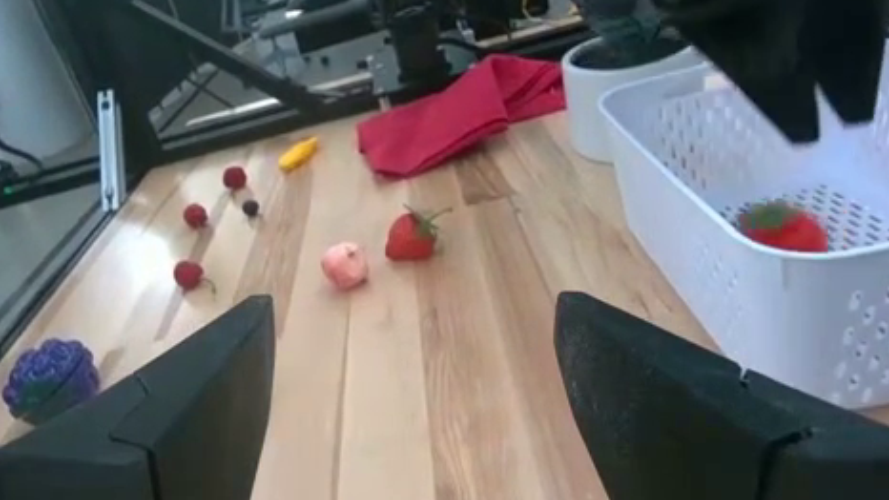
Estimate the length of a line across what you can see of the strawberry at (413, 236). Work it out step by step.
Actual size ~ 3.4 cm
Opposite edges: (406, 259), (421, 212)
Apparent size = sqrt((421 - 406)**2 + (259 - 212)**2) = 49 px
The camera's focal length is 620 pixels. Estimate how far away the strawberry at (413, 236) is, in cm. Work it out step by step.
Depth = focal length * actual size / apparent size = 620 * 3.4 / 49 = 43.0 cm
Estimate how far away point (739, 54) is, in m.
0.263
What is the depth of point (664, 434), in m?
0.075
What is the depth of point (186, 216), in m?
0.583
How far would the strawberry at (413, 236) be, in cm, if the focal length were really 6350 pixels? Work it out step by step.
Depth = focal length * actual size / apparent size = 6350 * 3.4 / 49 = 440.6 cm
